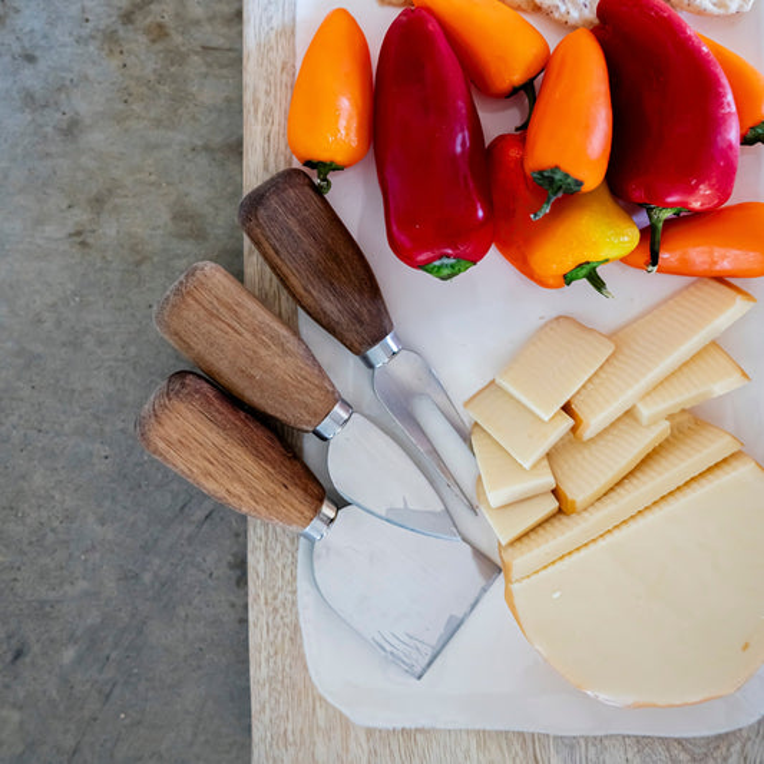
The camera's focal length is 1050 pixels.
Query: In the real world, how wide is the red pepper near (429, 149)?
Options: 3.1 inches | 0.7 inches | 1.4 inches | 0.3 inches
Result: 1.4 inches
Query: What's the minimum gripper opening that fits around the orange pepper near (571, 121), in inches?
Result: 1.1 inches
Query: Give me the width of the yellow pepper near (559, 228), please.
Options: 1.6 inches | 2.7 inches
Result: 1.6 inches
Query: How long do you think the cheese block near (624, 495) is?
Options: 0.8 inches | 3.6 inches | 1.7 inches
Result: 3.6 inches
